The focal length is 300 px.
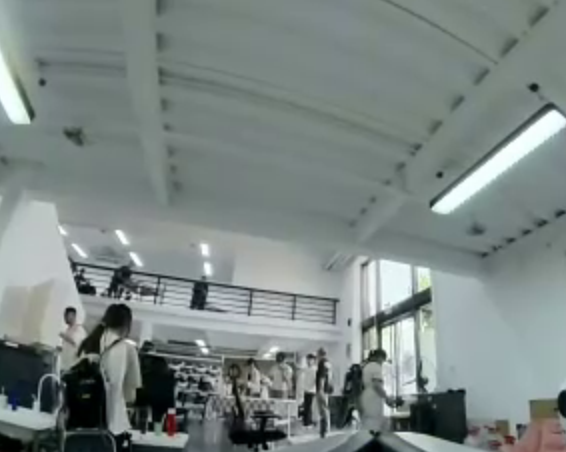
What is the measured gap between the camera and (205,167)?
2713 mm

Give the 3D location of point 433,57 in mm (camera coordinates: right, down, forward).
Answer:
(782, -1005, 1511)

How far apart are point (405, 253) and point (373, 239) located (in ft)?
1.394

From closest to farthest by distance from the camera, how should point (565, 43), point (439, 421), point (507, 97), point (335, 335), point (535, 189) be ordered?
1. point (565, 43)
2. point (507, 97)
3. point (535, 189)
4. point (439, 421)
5. point (335, 335)

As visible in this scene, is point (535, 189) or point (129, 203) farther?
point (129, 203)

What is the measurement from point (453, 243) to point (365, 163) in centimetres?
180.3

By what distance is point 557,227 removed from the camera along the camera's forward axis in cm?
241.6

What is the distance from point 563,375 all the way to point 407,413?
217.2 centimetres

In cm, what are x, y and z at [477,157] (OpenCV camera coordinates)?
(147.6, -60.9, 205.9)

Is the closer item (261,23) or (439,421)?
(261,23)

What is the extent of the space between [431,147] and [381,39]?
33.46 inches

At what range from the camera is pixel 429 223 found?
2.999 m

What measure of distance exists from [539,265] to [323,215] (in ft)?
8.420

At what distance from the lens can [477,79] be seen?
153.4 cm

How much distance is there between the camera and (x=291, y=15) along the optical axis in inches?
59.29

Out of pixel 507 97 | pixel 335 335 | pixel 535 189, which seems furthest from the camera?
pixel 335 335

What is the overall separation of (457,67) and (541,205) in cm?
189.4

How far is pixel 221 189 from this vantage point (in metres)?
2.977

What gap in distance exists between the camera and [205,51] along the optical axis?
176.6cm

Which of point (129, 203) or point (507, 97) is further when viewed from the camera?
point (129, 203)

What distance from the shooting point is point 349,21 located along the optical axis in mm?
1471

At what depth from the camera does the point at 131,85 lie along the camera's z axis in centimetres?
180.3

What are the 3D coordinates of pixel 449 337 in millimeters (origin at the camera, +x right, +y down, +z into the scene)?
(2394, 1611, 3742)
